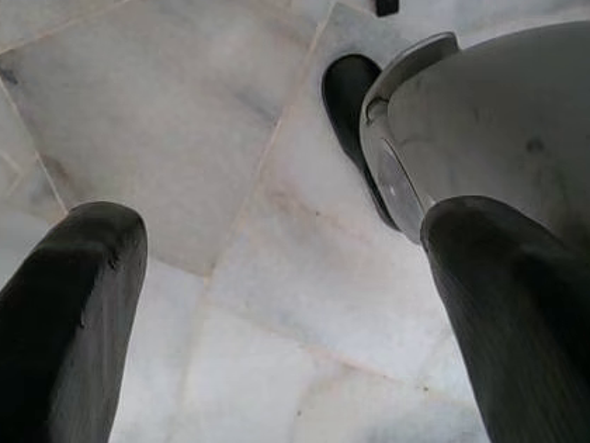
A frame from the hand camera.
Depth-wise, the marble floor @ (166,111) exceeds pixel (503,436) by 0.520 m.
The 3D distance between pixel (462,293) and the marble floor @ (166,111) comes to 0.551 m.
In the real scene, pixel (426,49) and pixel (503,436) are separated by 0.194 m, point to point.
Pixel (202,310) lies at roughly 0.658 m from the camera.
